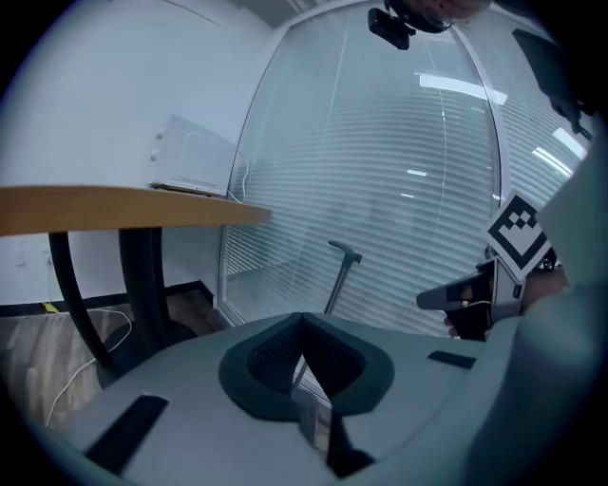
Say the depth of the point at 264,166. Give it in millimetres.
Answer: around 585 mm
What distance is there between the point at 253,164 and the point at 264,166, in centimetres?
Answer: around 9.4 cm
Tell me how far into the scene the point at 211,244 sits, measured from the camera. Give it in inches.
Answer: around 34.9 in
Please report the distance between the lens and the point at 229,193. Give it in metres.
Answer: around 0.716 m
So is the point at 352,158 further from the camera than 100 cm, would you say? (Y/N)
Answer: N
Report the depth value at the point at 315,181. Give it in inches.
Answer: around 17.9 in
